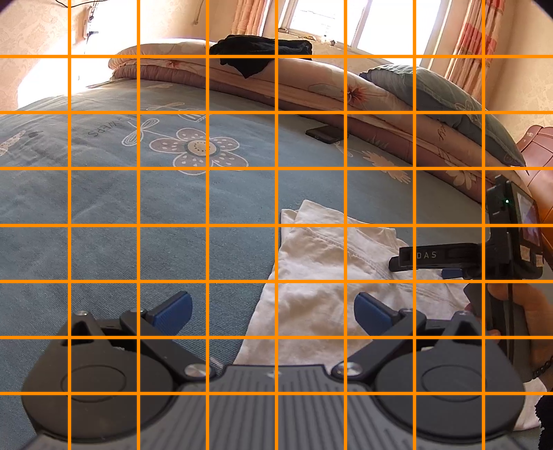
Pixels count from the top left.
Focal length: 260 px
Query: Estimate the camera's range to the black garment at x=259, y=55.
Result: 65.1 centimeters.
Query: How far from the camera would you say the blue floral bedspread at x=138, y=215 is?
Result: 25.3 centimeters.
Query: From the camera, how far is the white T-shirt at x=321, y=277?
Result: 24.2 centimeters.
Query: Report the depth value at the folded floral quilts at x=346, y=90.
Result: 69.2 centimeters.
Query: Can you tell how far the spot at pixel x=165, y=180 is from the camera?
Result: 31.2 centimeters.
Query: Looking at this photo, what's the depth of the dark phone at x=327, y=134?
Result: 66.3 centimeters.
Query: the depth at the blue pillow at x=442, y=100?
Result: 58.5 centimeters.
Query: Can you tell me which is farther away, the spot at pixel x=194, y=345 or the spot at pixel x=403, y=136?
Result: The spot at pixel x=403, y=136.
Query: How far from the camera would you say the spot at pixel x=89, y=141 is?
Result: 34.3 centimeters.
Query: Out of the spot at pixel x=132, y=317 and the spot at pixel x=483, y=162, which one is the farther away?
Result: The spot at pixel x=483, y=162.
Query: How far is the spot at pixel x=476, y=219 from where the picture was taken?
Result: 57.0 centimeters.
